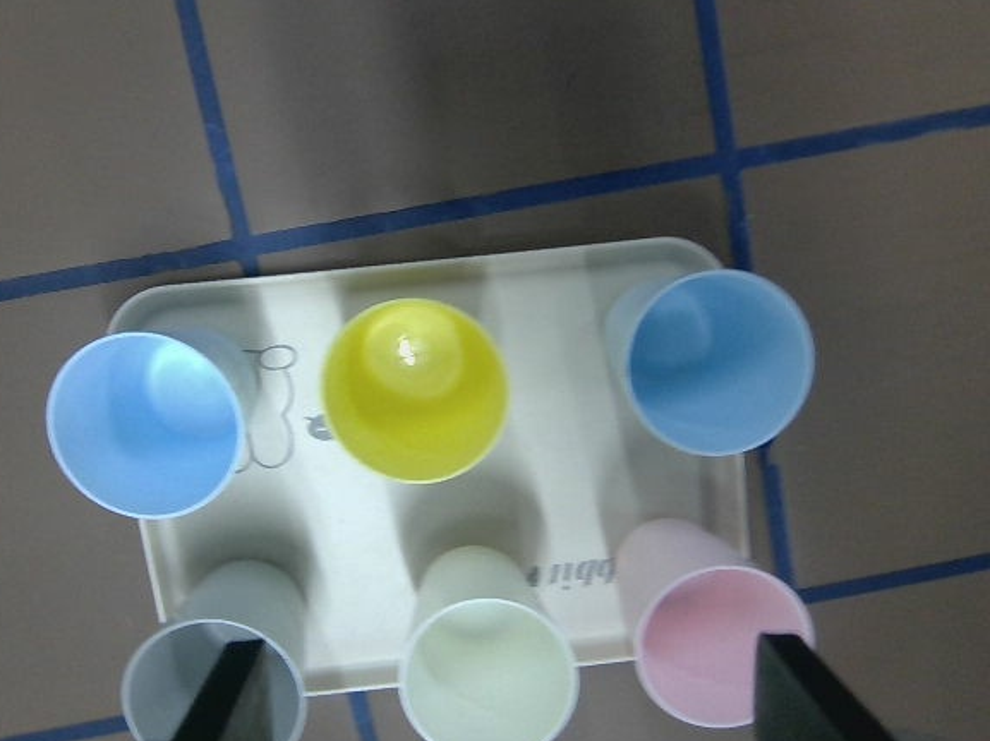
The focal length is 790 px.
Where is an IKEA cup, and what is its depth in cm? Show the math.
Location: (699, 606)
Edge pixels: (644, 687), (743, 560)
Size in the image = sqrt((743 - 644)**2 + (687 - 560)**2) = 161 px
Actual size ~ 6.3 cm
Depth = focal length * actual size / size in the image = 790 * 6.3 / 161 = 30.9 cm
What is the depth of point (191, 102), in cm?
33.4
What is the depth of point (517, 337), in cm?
34.9
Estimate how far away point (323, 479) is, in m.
0.355
